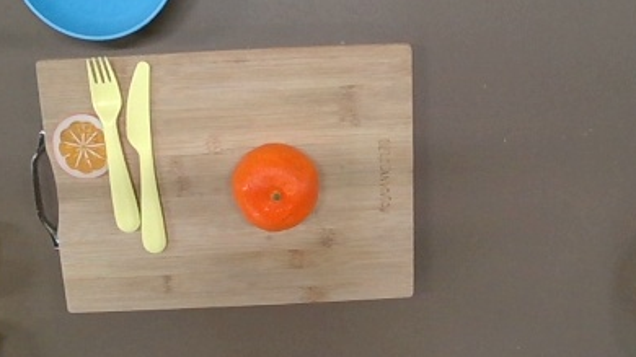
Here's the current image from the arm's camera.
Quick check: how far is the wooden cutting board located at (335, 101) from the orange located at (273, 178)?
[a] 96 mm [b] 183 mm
a
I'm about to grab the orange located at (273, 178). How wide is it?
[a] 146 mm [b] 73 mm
b
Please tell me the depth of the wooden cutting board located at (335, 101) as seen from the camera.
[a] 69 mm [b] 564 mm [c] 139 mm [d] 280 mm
b
